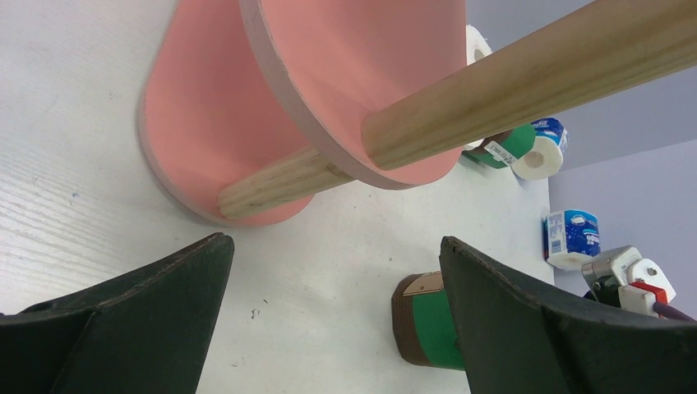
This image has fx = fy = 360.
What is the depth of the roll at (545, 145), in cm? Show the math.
Real size ≈ 14.3 cm
Opposite edges: (529, 179), (558, 121)
Size in the image = √((558 - 529)² + (179 - 121)²) = 65 px
Depth = focal length × real size / size in the image = 360 × 14.3 / 65 = 79.2 cm
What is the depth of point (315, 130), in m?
0.165
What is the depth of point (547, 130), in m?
0.754
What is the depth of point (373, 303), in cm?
42.6
